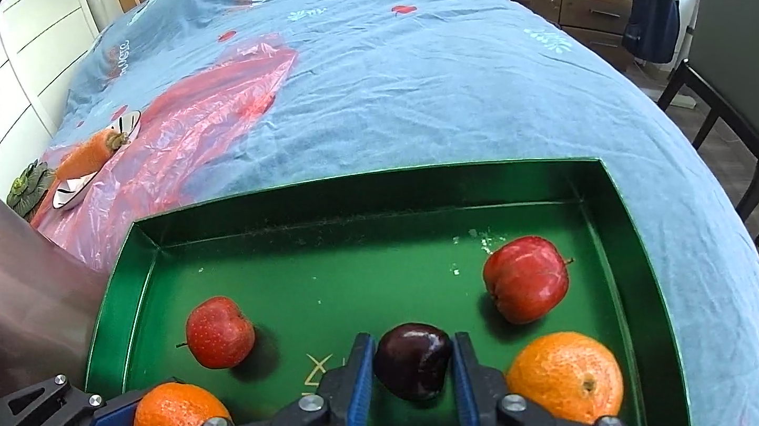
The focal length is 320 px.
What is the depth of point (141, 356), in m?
0.144
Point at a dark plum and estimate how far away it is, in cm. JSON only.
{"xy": [414, 361], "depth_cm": 10.6}
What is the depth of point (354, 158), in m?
0.197
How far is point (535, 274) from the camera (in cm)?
11.6
